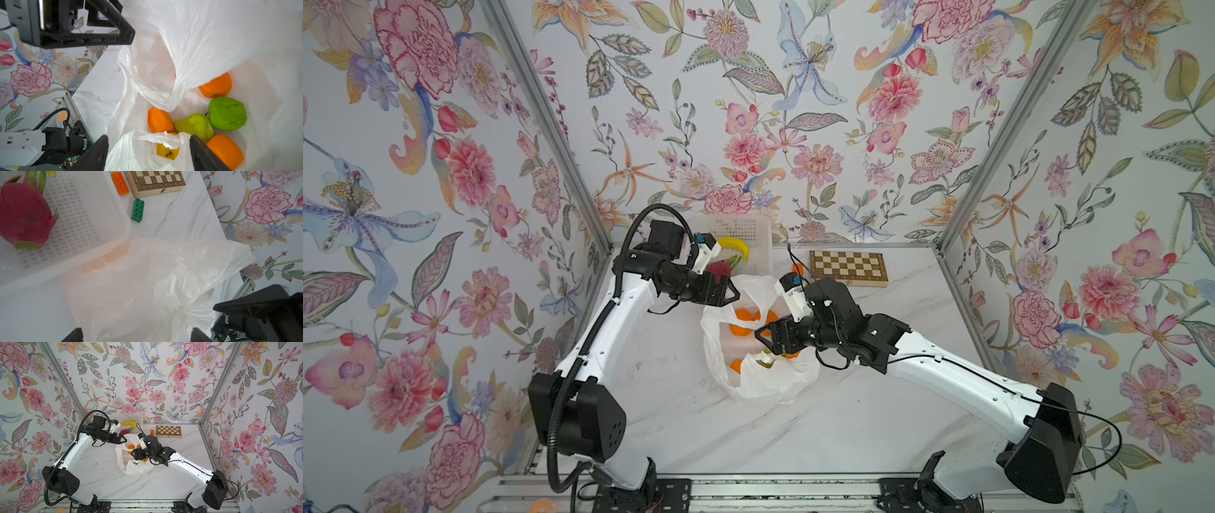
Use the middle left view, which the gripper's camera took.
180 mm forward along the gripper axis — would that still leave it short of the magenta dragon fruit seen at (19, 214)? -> No
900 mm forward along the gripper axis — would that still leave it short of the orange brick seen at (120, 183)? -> No
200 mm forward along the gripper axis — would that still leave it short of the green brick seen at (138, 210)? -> Yes
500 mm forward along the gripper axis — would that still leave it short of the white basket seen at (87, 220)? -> No
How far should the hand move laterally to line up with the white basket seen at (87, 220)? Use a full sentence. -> Taken left-right from the claw, the white basket seen at (87, 220) is located 128 mm to the left.
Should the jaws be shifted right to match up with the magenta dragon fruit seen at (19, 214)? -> No
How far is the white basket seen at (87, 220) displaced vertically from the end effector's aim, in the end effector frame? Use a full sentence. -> Measured in the wrist cam image, the white basket seen at (87, 220)'s vertical distance from the end effector's aim line is 53 mm up.
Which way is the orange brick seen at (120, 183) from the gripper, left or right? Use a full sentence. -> Horizontally, the orange brick seen at (120, 183) is offset from the gripper to the left.
